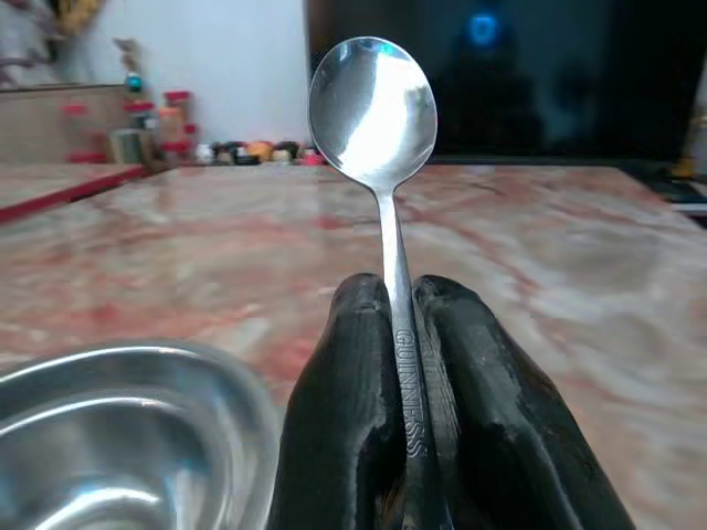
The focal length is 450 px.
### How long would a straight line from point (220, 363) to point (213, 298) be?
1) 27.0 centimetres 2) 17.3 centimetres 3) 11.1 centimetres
2)

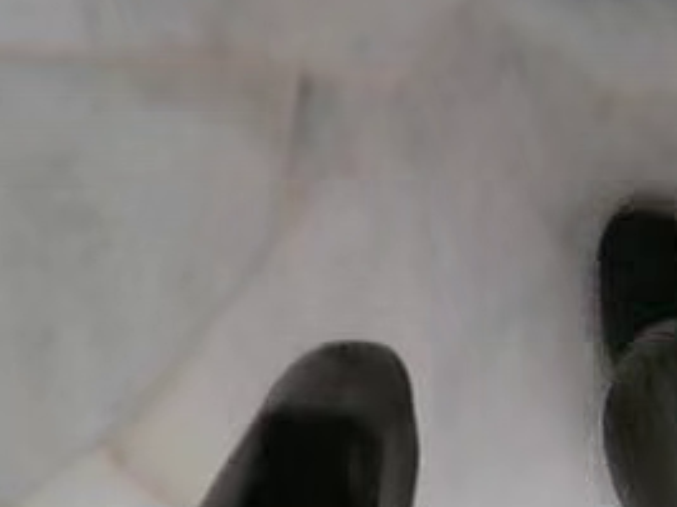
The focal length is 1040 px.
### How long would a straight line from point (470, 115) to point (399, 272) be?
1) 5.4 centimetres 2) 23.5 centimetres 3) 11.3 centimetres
3)

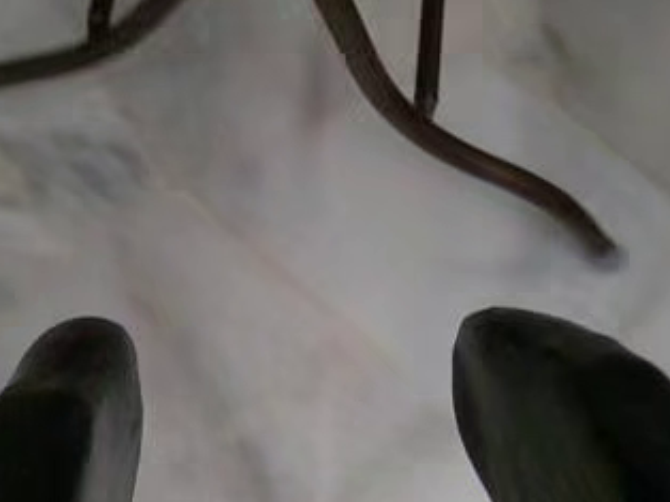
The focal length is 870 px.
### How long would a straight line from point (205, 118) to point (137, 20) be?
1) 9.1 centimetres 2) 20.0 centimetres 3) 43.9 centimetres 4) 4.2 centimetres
2)

